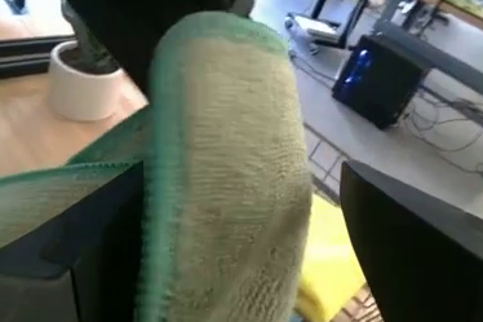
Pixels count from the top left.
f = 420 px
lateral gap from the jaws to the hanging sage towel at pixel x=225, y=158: left 0.008 meters
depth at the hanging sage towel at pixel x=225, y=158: 0.089 meters
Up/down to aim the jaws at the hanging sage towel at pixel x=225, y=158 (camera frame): up
